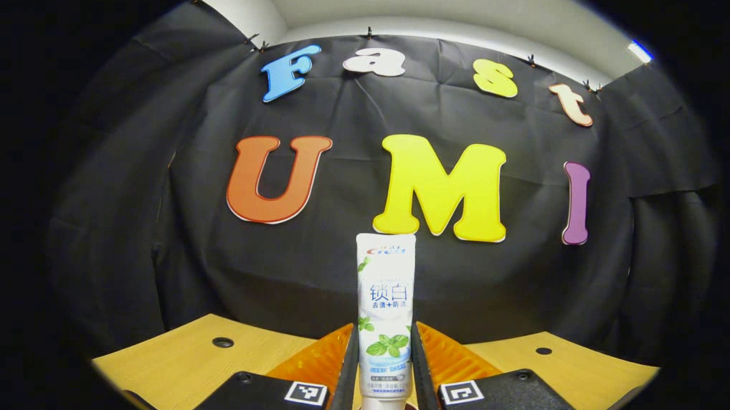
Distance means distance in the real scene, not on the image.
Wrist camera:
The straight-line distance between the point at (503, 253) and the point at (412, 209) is 28.0 cm.
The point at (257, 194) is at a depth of 55.7 cm.
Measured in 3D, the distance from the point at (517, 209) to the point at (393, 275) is 58.3 cm.
